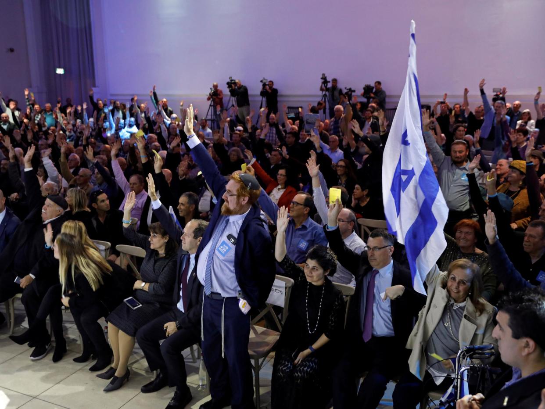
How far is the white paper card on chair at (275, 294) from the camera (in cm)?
363.9
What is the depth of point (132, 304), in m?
3.932
